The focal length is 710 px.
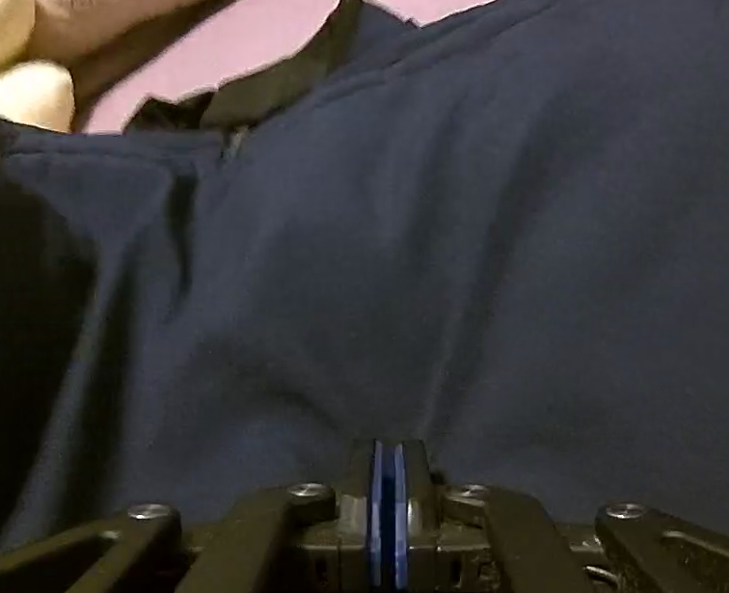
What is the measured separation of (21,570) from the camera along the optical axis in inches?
2.87

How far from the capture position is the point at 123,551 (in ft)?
0.258

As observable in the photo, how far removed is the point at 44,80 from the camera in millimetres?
678

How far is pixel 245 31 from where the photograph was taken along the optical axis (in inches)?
24.05

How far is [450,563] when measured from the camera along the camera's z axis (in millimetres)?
93

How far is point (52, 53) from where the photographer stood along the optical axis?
724 millimetres
